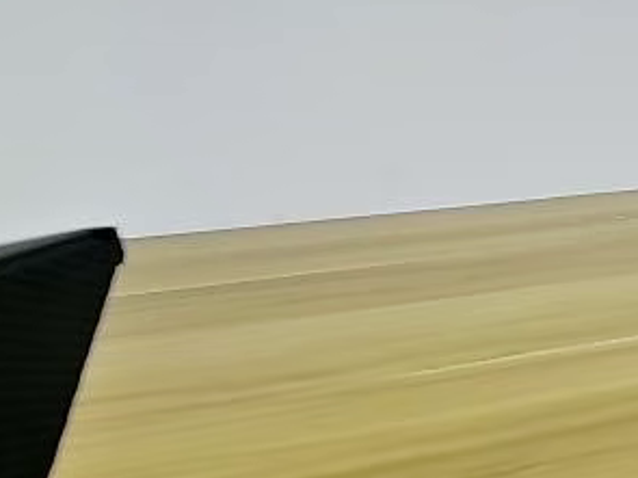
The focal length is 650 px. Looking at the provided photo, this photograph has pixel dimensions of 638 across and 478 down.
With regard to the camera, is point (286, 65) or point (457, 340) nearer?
point (457, 340)

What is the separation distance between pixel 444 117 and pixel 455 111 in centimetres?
1.3

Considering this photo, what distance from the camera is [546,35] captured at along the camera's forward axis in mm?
647

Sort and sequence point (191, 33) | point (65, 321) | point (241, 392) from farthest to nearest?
1. point (191, 33)
2. point (241, 392)
3. point (65, 321)

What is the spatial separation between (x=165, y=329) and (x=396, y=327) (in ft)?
0.51

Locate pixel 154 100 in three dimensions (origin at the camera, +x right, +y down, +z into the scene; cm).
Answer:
(-14.5, -12.4, 59.7)

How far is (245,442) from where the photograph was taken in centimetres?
32.0

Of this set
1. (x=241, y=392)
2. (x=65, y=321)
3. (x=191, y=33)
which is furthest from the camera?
(x=191, y=33)

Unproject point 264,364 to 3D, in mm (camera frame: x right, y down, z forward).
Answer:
(-31, 73, 390)

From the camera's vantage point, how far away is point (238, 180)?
628 millimetres

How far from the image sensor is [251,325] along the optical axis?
0.45 m

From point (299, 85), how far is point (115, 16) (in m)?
0.17

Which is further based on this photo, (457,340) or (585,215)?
(585,215)

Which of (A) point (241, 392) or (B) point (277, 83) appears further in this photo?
(B) point (277, 83)

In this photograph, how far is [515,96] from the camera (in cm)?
66.0

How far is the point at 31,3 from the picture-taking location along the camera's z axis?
0.57m

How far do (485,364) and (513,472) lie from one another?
9.5cm

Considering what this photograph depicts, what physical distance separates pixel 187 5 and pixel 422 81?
0.23 m

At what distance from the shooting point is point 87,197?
0.62 meters

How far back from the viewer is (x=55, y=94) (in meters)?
0.59

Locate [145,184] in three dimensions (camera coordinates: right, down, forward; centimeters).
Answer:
(-15.7, -5.0, 61.9)

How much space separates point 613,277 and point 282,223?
1.031 feet

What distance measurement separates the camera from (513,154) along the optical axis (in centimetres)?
67.5
